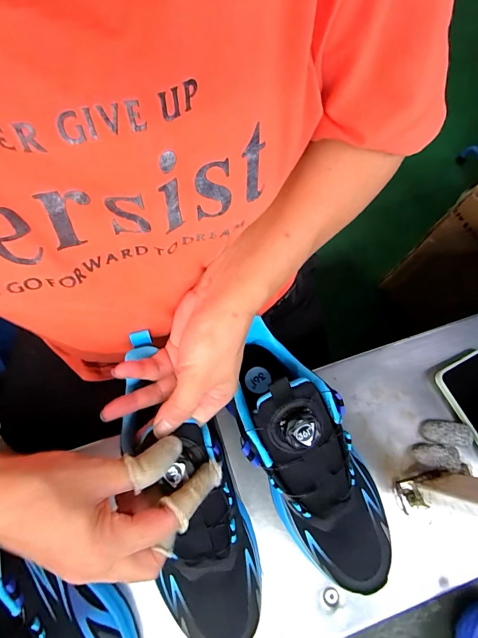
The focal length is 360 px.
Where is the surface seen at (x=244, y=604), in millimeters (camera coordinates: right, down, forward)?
(5, 230, 287)

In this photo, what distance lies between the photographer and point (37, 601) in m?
0.261

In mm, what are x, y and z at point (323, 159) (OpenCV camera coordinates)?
(60, -113, 253)

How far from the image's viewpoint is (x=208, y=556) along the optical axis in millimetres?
279

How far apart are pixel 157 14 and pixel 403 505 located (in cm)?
43.0

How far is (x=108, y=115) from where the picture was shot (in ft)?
0.450

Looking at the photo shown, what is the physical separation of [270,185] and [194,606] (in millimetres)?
325

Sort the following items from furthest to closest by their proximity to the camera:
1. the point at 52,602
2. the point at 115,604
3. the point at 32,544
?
the point at 115,604 → the point at 52,602 → the point at 32,544

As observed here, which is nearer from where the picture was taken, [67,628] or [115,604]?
[67,628]

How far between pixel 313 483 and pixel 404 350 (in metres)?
0.216

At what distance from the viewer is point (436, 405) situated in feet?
1.330

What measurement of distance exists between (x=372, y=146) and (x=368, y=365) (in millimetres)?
253

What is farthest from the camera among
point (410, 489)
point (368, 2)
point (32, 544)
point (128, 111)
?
point (410, 489)

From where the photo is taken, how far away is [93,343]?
0.306m

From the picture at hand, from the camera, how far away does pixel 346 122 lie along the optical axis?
23.3 cm

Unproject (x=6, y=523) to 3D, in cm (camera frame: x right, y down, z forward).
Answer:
(-12.3, 10.8, 19.0)

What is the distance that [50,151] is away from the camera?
0.446ft

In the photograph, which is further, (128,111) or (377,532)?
(377,532)

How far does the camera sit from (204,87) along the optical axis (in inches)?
5.71

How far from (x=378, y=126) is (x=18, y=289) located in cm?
23.4

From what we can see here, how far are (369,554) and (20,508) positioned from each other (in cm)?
27.3

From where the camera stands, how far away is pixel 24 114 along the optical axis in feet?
0.413

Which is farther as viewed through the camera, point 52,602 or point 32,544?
point 52,602
